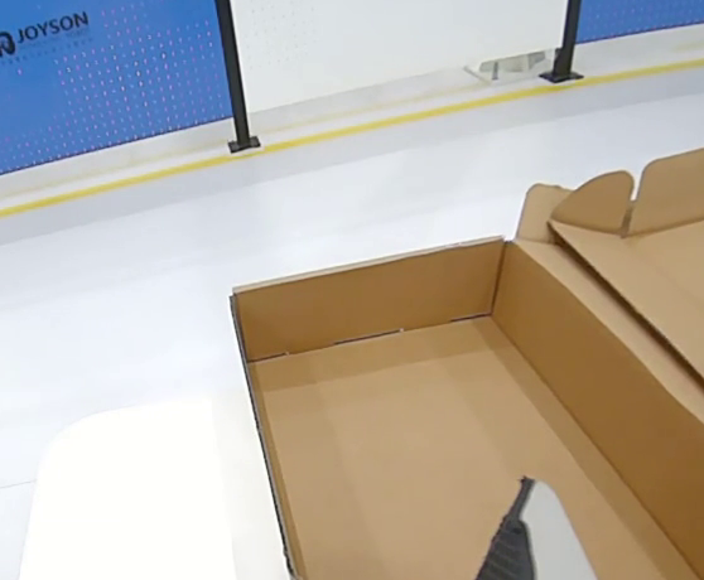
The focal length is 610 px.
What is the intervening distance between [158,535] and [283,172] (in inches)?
95.34

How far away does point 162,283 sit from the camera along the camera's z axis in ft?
6.608

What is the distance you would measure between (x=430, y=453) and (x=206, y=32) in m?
2.723

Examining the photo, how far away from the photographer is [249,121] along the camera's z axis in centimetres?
304.0

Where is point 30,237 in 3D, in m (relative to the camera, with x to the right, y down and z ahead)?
(-1.288, -0.251, 2.374)

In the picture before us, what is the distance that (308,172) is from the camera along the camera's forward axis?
8.703ft

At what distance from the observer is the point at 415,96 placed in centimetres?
321.9

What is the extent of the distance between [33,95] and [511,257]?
281.5cm

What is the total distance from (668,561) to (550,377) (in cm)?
14.9

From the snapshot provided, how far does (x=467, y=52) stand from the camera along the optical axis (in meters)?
3.105

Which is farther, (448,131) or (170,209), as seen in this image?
(448,131)

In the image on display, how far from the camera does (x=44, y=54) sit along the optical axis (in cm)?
264.8

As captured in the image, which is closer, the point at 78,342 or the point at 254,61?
the point at 78,342

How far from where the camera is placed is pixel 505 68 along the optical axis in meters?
3.322

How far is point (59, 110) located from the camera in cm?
277.0

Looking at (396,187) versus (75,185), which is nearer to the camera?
(396,187)

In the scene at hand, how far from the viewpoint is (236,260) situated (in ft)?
6.870

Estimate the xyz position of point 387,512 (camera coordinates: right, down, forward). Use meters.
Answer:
(0.025, 0.131, 0.361)

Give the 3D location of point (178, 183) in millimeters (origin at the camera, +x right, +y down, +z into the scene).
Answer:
(-734, -466, 2682)

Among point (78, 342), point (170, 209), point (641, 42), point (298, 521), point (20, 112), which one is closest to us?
point (298, 521)

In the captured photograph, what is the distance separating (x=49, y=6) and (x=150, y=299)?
4.854ft

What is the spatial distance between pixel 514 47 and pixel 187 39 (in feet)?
4.668

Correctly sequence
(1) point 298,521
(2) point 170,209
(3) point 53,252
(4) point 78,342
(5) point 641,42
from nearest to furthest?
(1) point 298,521, (4) point 78,342, (3) point 53,252, (2) point 170,209, (5) point 641,42
